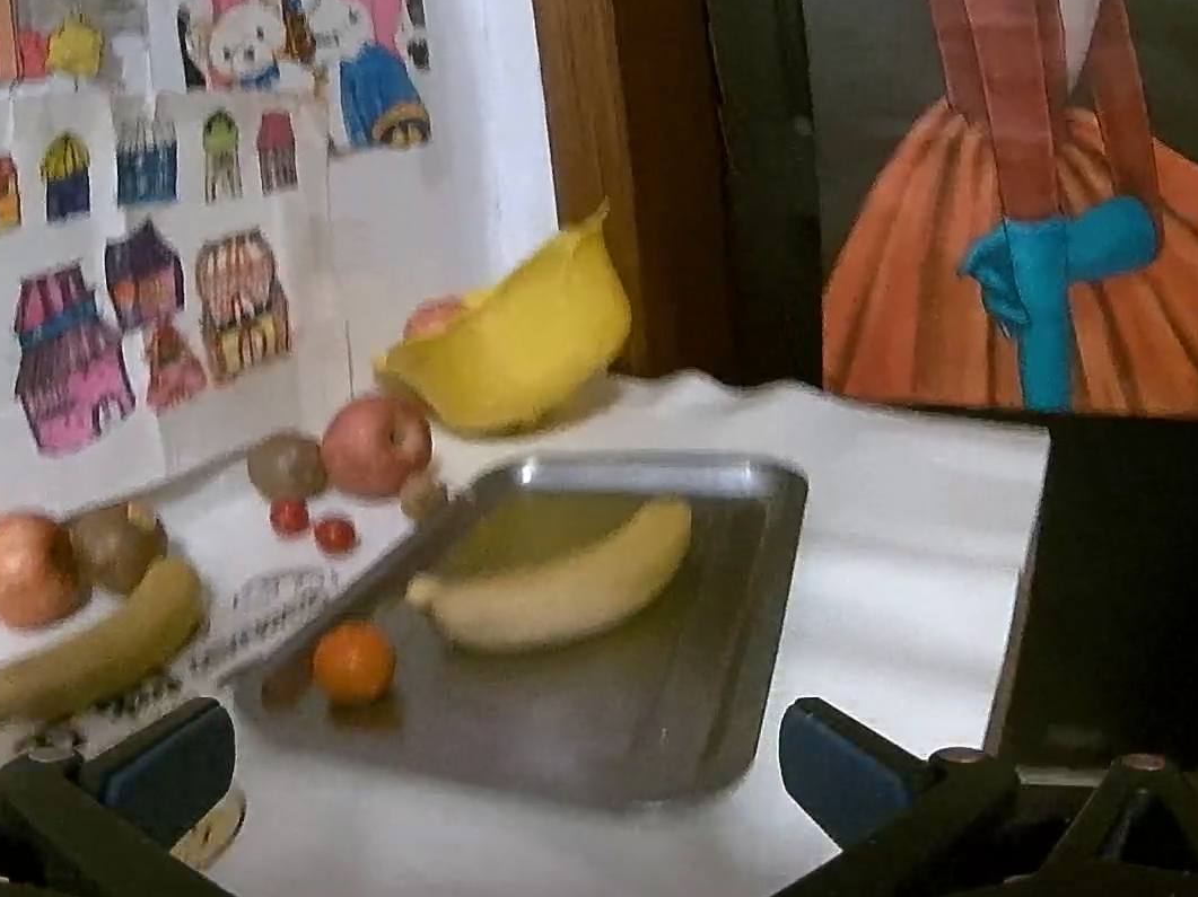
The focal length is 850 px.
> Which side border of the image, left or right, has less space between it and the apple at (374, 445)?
left
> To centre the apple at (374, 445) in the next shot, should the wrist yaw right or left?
left
